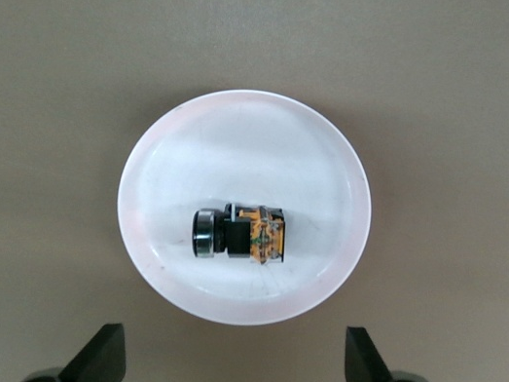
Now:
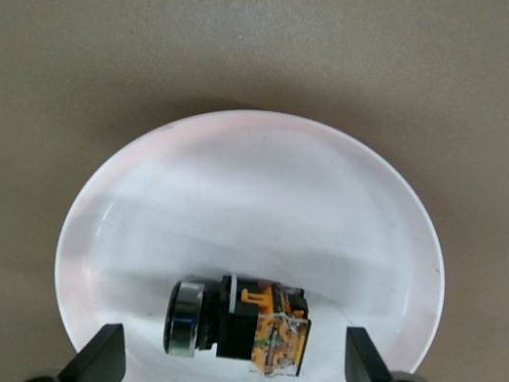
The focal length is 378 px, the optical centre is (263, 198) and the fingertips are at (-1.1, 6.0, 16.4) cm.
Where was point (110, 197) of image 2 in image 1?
[146, 161]
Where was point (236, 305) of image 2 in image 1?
[235, 218]
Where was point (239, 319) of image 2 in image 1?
[238, 225]
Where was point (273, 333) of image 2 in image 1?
[262, 233]
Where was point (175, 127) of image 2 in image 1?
[184, 107]
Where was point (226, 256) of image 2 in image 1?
[227, 192]
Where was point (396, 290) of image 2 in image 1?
[344, 202]
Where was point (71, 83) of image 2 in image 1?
[113, 90]
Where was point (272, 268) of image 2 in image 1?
[258, 197]
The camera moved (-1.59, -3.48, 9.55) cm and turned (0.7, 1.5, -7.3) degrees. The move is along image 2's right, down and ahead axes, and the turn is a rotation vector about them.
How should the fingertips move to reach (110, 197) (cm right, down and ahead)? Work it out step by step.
In image 1: (146, 161)
Lens distortion: small
Corrected for the turn = (146, 161) rotated by (-0.7, -1.5, 7.3) degrees = (141, 150)
Disparity in y = 150 - 197 = -47 px
Pixels from centre = 150 - 198 = -48 px
Depth = (focal length * move down - pixels from centre * move ahead) / disparity = (378 * (-3.48) - (-48) * 9.55) / (-47) = (-1315.44 - (-458.4)) / (-47) = -857.04 / (-47) = 18.2 cm
Right of the camera = (x - centre x) * depth / focal length = (110 - 263) * 18.2 / 378 = -7.4 cm
Down from the camera = (y - centre y) * depth / focal length = (197 - 198) * 18.2 / 378 = 0.0 cm
From the fingertips = (right, down, depth) - fingertips = (-7.4, 0.0, 18.2) - (-1.1, 6.0, 16.4) = (-6.3, -6.0, 1.8) cm
Would closing now pinch that exact spot? no
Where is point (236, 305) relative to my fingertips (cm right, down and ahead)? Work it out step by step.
In image 1: (235, 218)
Lens distortion: small
Corrected for the turn = (235, 218) rotated by (-0.7, -1.5, 7.3) degrees = (222, 218)
Disparity in y = 218 - 305 = -87 px
Pixels from centre = 218 - 198 = 20 px
Depth = (focal length * move down - pixels from centre * move ahead) / disparity = (378 * (-3.48) - 20 * 9.55) / (-87) = (-1315.44 - 191) / (-87) = -1506.44 / (-87) = 17.3 cm
Right of the camera = (x - centre x) * depth / focal length = (236 - 263) * 17.3 / 378 = -1.2 cm
Down from the camera = (y - centre y) * depth / focal length = (305 - 198) * 17.3 / 378 = 4.9 cm
From the fingertips = (right, down, depth) - fingertips = (-1.2, 4.9, 17.3) - (-1.1, 6.0, 16.4) = (-0.1, -1.1, 0.9) cm
Would closing now pinch that exact spot? maybe
